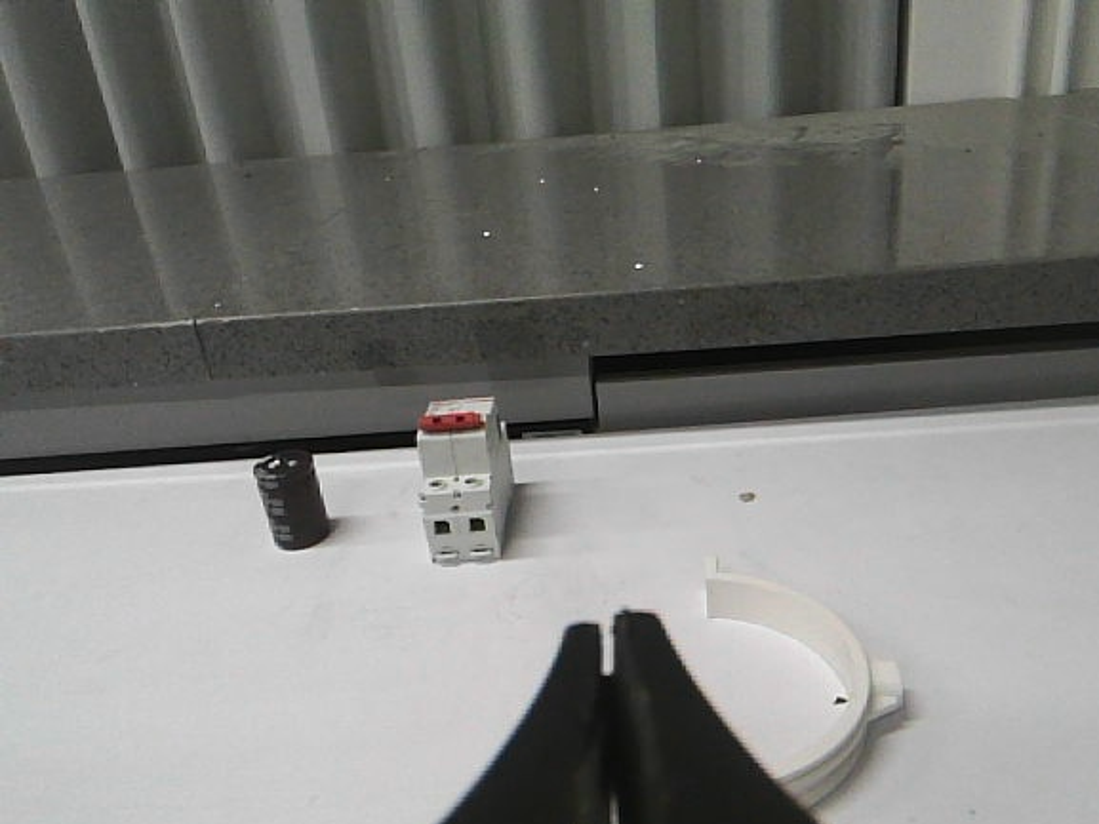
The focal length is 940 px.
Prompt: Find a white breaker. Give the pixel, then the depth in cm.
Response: (461, 482), 46 cm

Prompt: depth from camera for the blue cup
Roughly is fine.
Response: I can't spot any blue cup.

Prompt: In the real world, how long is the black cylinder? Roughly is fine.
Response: 5 cm.

